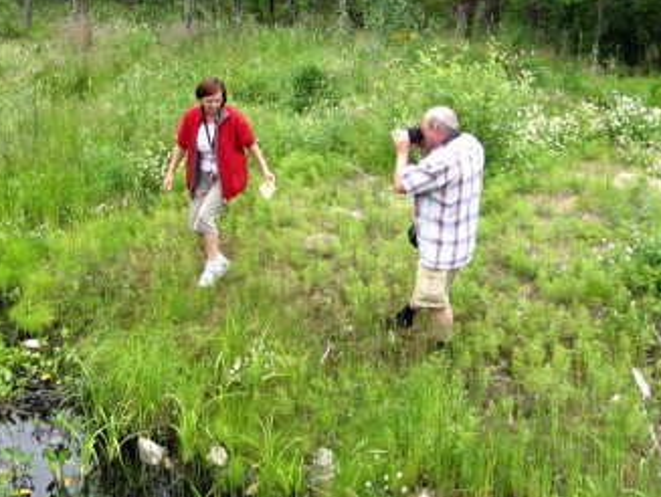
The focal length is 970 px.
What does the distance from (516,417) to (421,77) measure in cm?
600

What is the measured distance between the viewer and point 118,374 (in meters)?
7.90

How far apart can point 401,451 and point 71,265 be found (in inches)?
192

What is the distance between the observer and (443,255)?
7.49 m

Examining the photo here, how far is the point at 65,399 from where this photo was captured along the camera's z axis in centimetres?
810

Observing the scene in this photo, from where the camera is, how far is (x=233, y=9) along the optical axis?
74.8 ft

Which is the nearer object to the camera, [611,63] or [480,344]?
[480,344]

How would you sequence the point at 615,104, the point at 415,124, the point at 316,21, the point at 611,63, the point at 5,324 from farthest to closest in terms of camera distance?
the point at 316,21 → the point at 611,63 → the point at 615,104 → the point at 415,124 → the point at 5,324

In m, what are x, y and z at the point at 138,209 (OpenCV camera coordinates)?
(-2.20, -0.45, 10.99)

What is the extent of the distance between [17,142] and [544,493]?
9.06m

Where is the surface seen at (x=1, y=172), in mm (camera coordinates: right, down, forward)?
(-4256, -980, 12285)

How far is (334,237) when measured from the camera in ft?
32.2

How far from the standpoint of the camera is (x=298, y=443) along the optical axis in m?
7.07

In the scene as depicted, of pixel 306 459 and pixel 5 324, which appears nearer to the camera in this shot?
pixel 306 459

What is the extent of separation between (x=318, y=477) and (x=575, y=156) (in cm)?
638

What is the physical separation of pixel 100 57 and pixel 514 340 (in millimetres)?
10464

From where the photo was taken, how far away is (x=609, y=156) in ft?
38.7

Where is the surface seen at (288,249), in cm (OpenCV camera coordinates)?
(-43, 1, 976)

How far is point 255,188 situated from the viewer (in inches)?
434

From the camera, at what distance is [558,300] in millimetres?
8681

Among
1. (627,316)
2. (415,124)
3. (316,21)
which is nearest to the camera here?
(627,316)

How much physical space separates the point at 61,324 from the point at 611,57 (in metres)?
11.2

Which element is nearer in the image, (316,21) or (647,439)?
(647,439)
